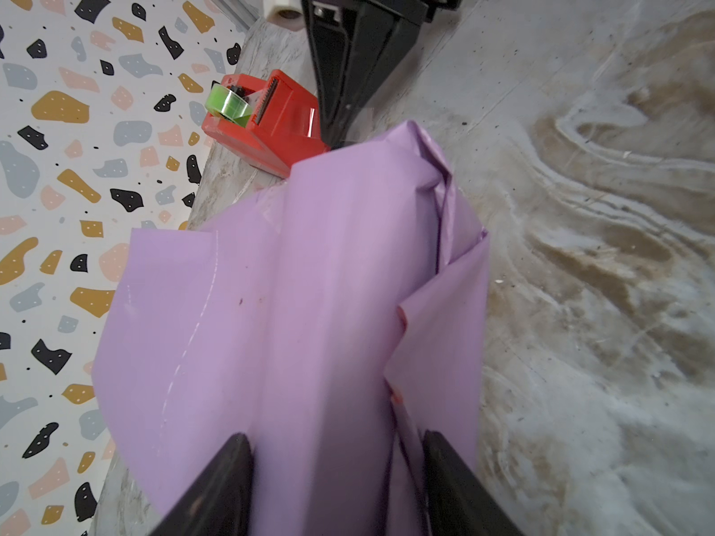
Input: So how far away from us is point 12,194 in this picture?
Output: Approx. 363 mm.
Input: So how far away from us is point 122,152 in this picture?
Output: Approx. 455 mm.
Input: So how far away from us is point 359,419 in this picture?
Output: Approx. 69 mm.
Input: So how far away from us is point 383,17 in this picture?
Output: Approx. 164 mm.
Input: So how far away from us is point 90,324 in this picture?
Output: Approx. 408 mm.
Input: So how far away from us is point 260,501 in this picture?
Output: Approx. 73 mm.
